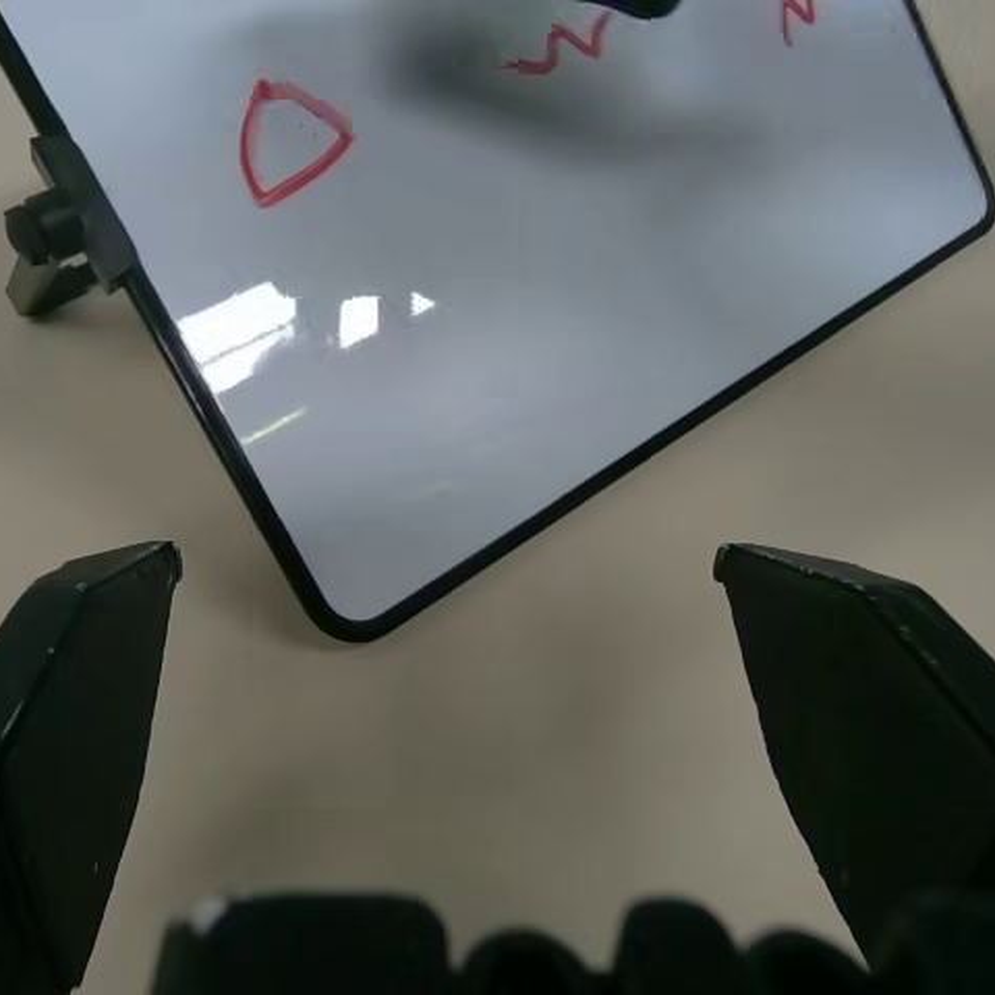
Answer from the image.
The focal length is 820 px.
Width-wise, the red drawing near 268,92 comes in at 2.0 cm.
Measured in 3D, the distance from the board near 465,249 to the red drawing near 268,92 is 5.8 cm.
